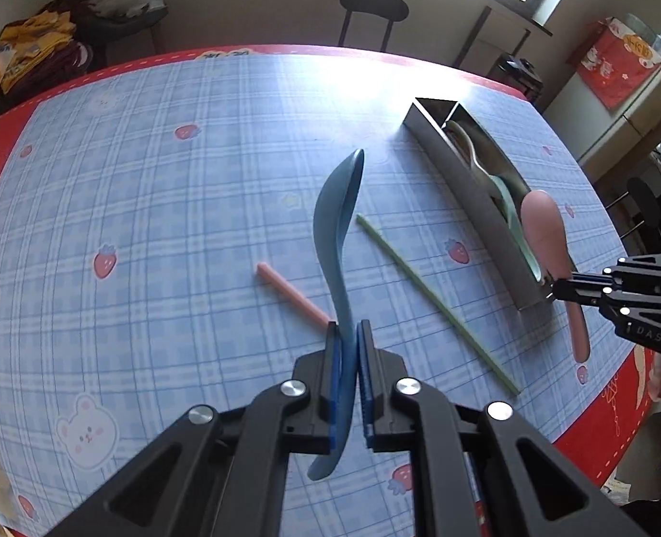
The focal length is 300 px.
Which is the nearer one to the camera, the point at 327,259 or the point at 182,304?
the point at 327,259

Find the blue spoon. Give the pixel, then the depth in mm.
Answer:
[339, 220], 105 mm

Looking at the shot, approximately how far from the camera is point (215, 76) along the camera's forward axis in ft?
1.034

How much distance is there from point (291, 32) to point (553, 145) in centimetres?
101.7

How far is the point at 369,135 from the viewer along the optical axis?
315 mm

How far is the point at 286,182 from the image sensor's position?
0.263m

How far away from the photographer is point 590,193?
423mm

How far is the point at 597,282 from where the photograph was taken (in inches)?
6.03

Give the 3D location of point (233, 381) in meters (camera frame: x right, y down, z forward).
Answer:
(-0.067, 0.078, 0.185)

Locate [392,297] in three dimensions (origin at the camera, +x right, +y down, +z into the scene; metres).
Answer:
(0.051, 0.024, 0.237)

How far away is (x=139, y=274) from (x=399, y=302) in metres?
0.211

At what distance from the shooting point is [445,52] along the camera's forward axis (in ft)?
3.616

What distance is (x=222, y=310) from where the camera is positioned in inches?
8.04

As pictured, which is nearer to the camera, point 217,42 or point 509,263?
point 509,263

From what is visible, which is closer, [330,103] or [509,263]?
[509,263]

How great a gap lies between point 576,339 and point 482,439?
0.651 ft

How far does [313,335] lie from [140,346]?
13.1cm

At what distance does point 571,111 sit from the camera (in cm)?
116.9
